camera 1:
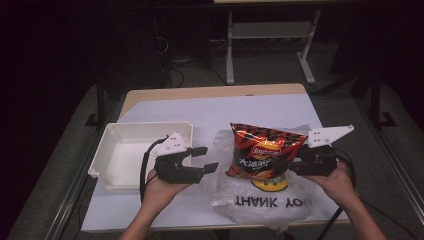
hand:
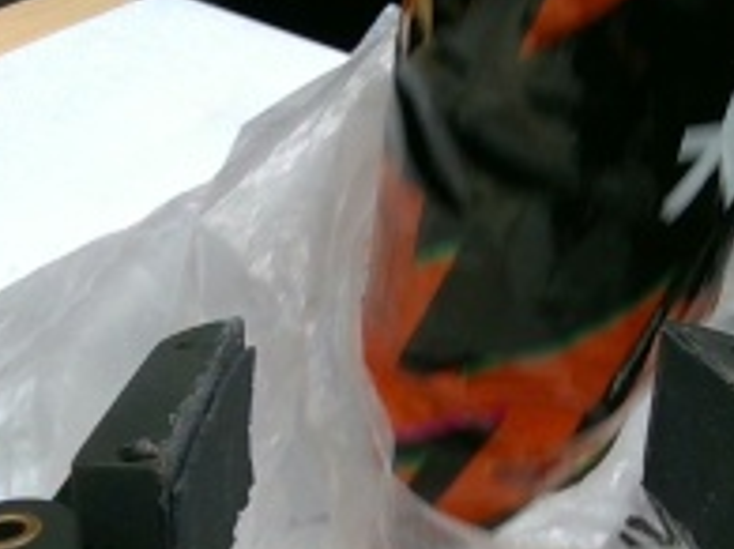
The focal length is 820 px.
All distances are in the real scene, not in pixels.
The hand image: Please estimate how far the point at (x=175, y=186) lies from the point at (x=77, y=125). approximately 3.1 in
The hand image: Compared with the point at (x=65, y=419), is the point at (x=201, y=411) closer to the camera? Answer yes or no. yes
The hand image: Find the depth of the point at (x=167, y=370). approximately 3.4 in
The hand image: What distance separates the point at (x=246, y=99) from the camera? approximately 20.0 in
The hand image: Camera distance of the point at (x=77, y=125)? approximately 18.2 in
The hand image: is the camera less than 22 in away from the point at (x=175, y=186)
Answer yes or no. yes
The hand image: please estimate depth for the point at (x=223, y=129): approximately 18.8 in
